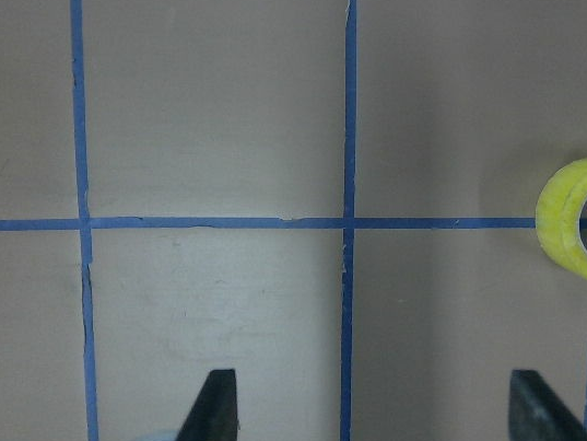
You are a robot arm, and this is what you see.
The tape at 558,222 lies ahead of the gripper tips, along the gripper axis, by 282 mm.
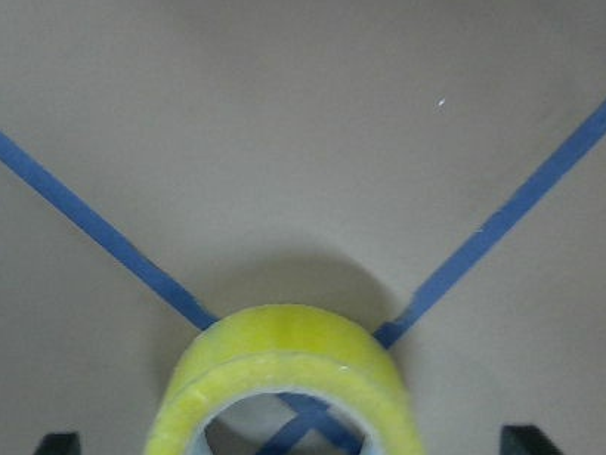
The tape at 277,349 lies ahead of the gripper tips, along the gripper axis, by 101 mm.
